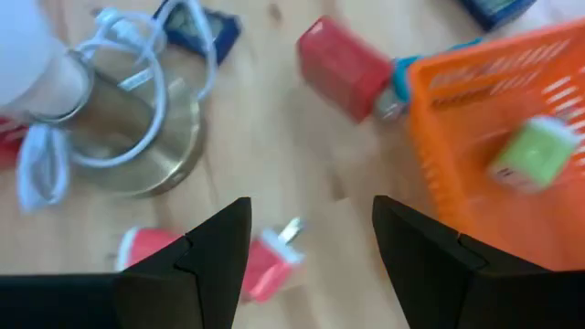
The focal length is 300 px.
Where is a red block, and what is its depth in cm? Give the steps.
Location: (343, 63)
Opposite edges: (300, 38), (378, 95)
Apparent size = √((378 - 300)² + (95 - 38)²) = 97 px
Physical size ≈ 5.8 cm
Depth = focal length · physical size / apparent size = 300 · 5.8 / 97 = 17.9 cm
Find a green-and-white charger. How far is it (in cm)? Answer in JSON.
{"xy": [536, 153], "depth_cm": 16.7}
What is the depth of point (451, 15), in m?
0.22
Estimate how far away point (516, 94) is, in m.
0.20
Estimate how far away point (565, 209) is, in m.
0.18
